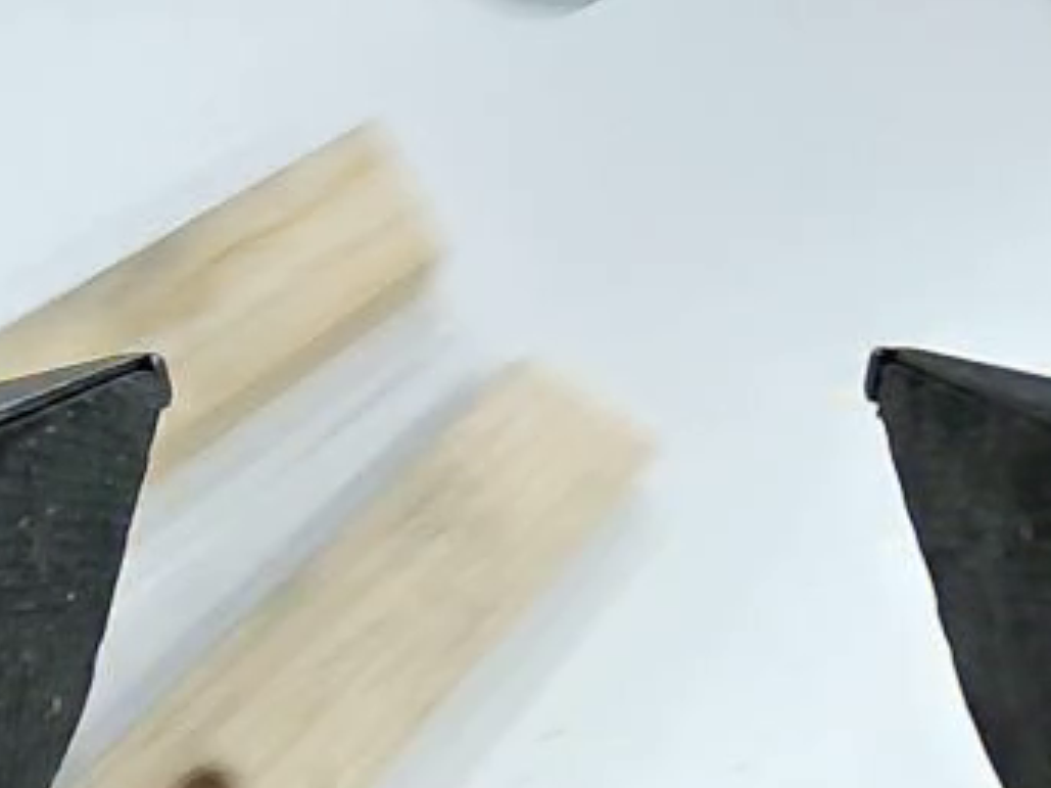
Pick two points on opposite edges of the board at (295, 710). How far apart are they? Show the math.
Real span ~ 3.6 cm
Edges: (222, 646), (376, 782)
Span in the image = sqrt((376 - 222)**2 + (782 - 646)**2) = 205 px
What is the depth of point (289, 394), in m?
0.18
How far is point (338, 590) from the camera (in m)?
0.17
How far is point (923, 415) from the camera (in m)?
0.09
